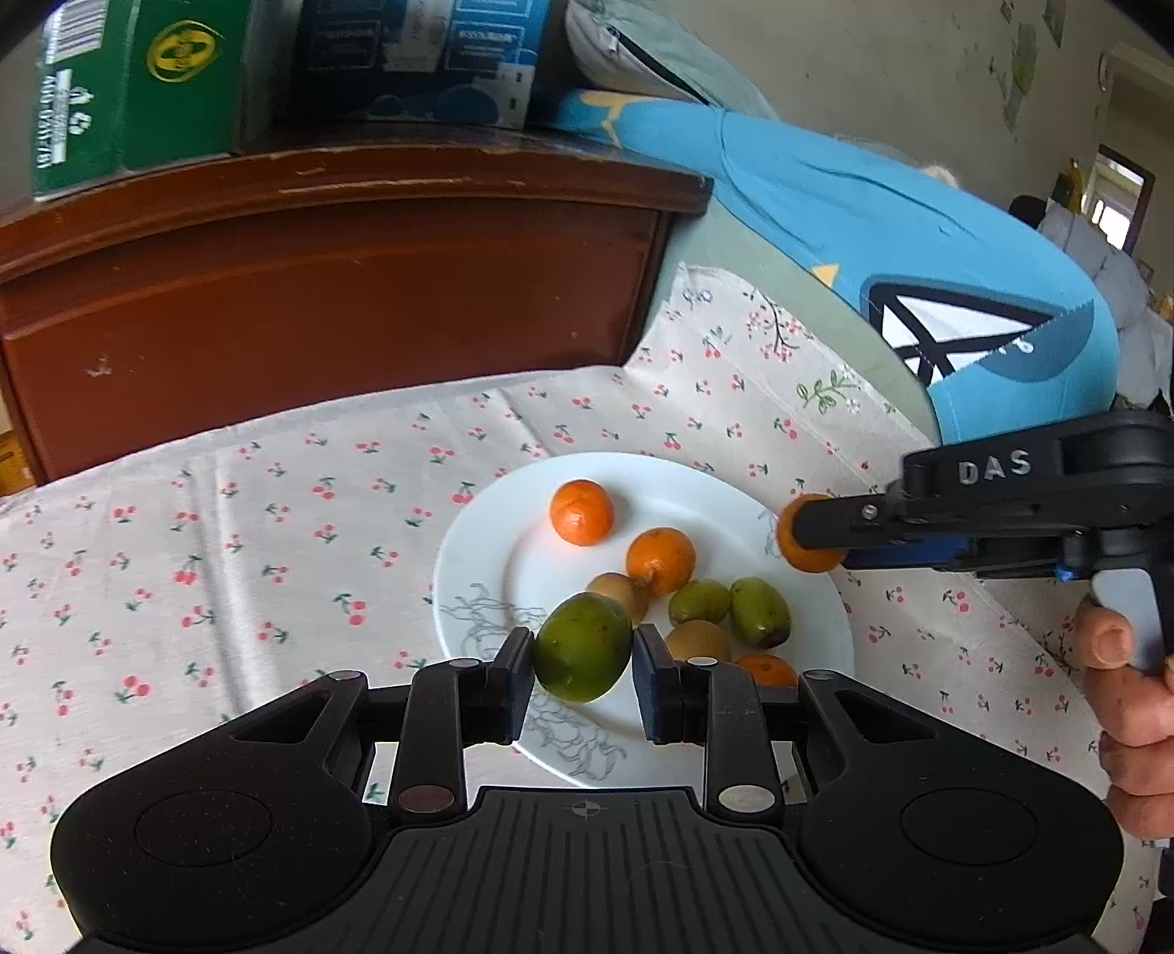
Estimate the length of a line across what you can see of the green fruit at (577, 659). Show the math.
Actual size ≈ 3.0 cm
Edge pixels: (561, 698), (605, 596)
Size in pixels = sqrt((605 - 561)^2 + (698 - 596)^2) = 111 px
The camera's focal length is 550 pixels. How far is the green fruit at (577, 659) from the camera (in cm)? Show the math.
Distance from the camera = focal length * actual size / size in pixels = 550 * 3.0 / 111 = 14.9 cm
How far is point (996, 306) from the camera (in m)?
0.213
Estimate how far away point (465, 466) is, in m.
0.308
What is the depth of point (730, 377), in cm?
36.5
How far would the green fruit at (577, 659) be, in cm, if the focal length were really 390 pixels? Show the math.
Distance from the camera = focal length * actual size / size in pixels = 390 * 3.0 / 111 = 10.5 cm
